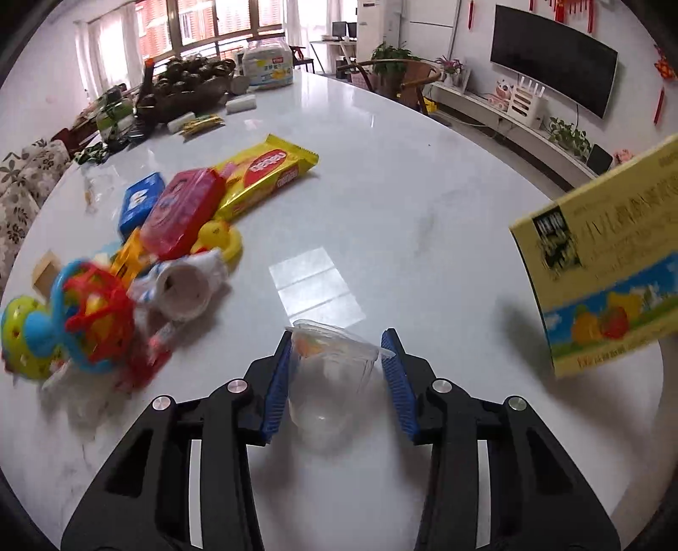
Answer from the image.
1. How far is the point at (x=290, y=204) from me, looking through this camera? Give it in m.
about 0.19 meters
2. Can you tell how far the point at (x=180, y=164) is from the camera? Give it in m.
about 0.25 meters
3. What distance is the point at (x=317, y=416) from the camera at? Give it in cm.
about 11 centimeters
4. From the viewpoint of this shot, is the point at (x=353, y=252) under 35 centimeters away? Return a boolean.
true
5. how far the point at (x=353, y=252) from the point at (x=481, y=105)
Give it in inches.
about 101 inches
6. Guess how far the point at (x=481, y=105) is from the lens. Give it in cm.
about 175 centimeters
